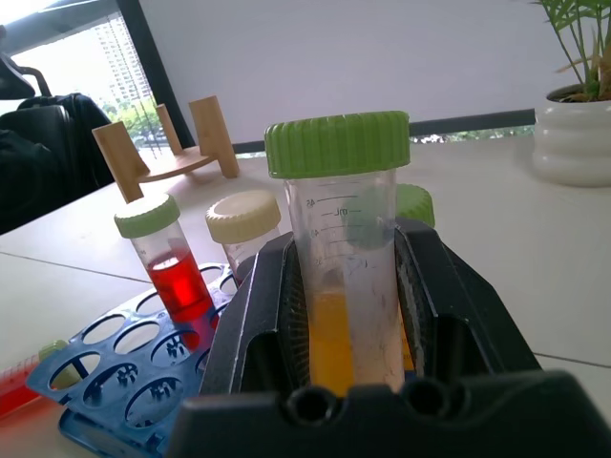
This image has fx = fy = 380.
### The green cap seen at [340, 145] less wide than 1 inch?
yes

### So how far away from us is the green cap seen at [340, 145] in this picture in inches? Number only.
3

